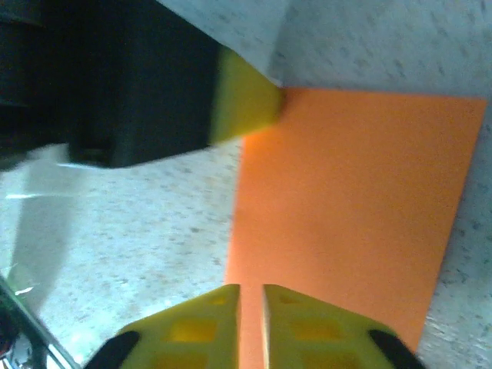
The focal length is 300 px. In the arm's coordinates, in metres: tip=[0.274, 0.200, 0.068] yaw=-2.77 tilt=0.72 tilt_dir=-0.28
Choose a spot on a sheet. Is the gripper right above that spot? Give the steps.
Sheet: pixel (346, 207)
Going straight down, the gripper lands at: (321, 256)
Offset right in the image: about 0.011 m
Offset up in the image: about 0.023 m
Image right, in the arm's axes = (cos(yaw), sin(yaw)) = (cos(-2.77), sin(-2.77)) = (-0.932, -0.363)
Image up, in the arm's axes = (-sin(yaw), cos(yaw)) = (0.363, -0.932)
Move = offset right * image right + offset up * image up = 0.011 * (-0.932, -0.363) + 0.023 * (0.363, -0.932) = (-0.002, -0.025) m
New position = tip + move = (0.274, 0.200) + (-0.002, -0.025) = (0.272, 0.175) m
Distance to move = sqrt((-0.002)^2 + (-0.025)^2) = 0.025 m
Lined up (within 0.02 m)? 0.025 >= 0.02, so no
